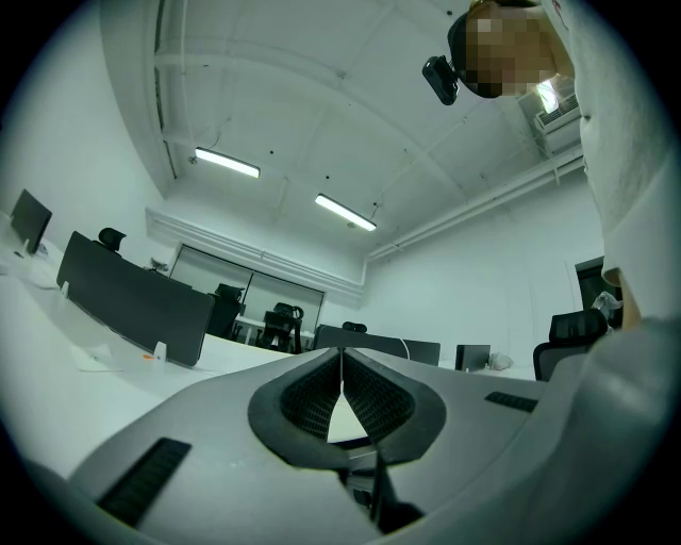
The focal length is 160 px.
Prompt: Say how far the point at (393, 154) is from the glazed partition at (250, 286). In feet, please. Format: JSON
Response: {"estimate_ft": 13.0}

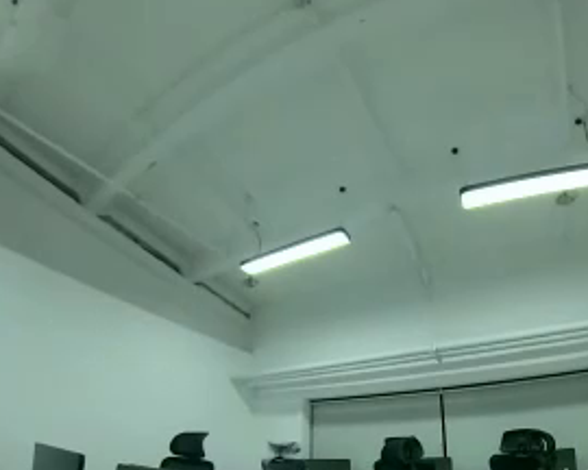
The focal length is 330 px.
Prompt: Say how far the point at (353, 399) is from the point at (164, 440). In feet, please. Format: JSON
Response: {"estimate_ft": 8.1}

